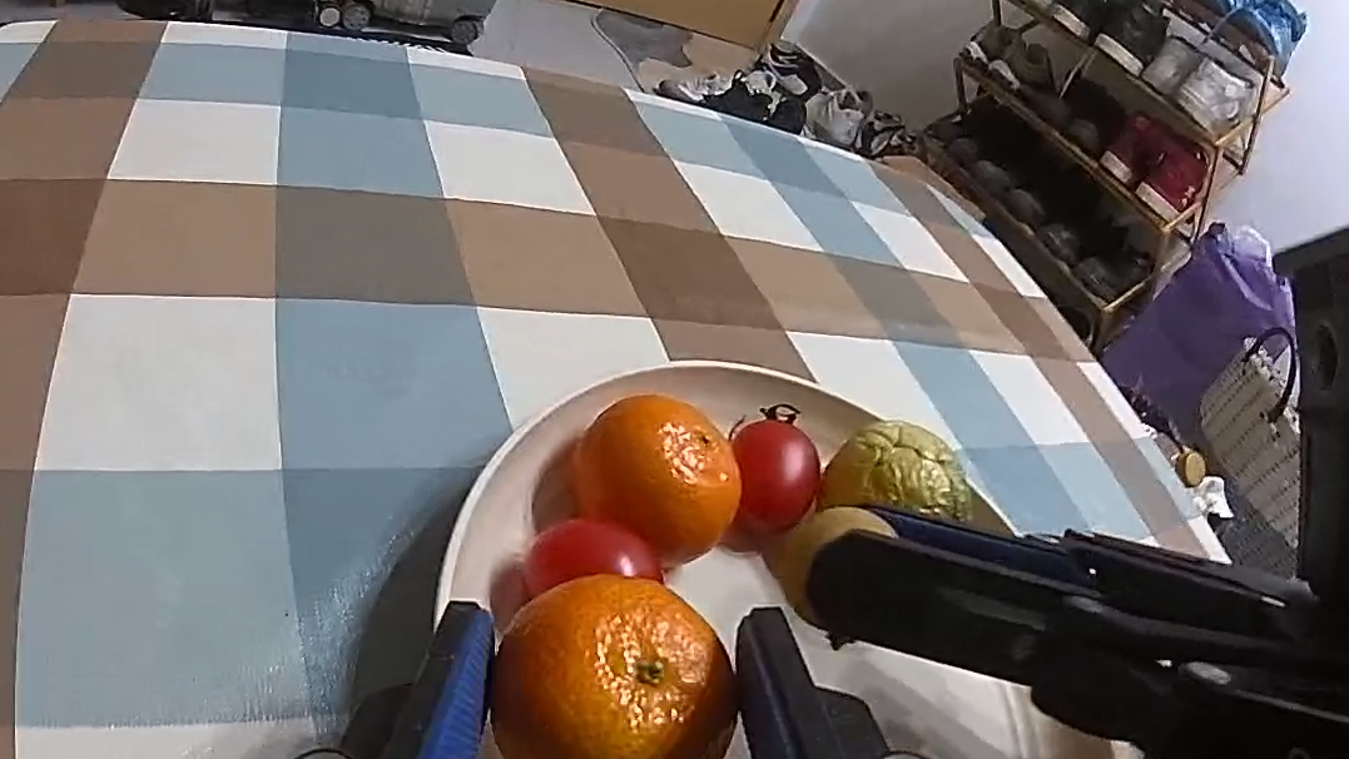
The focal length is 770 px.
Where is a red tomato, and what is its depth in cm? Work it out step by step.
Location: (581, 547)
Endpoints: (524, 562), (649, 546)
Span in the image = sqrt((649 - 524)^2 + (562 - 546)^2) = 126 px
Physical span ≈ 2.7 cm
Distance from the camera = focal length * physical span / span in the image = 770 * 2.7 / 126 = 16.5 cm
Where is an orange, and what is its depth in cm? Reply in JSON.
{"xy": [609, 705], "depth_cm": 10.8}
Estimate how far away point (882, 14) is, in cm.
215.4
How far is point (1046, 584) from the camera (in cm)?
11.3
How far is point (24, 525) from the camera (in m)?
0.139
